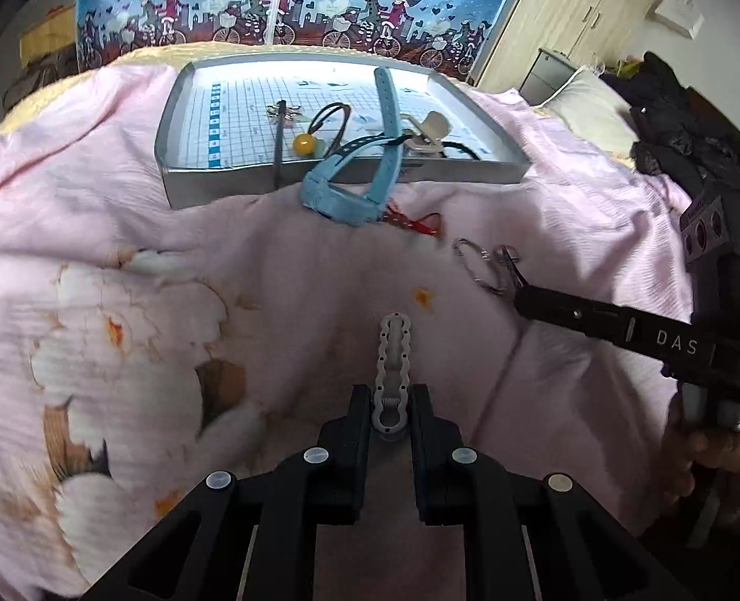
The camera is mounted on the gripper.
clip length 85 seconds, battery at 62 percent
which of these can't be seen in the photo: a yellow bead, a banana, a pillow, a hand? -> banana
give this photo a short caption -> grippers over a pink floral blanket
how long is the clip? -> 85 seconds
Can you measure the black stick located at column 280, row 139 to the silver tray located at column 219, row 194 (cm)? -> 5.7
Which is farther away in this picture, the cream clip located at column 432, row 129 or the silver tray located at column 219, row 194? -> cream clip
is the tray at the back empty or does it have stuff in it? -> it has stuff in it
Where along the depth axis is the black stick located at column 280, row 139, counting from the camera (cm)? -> 19.8
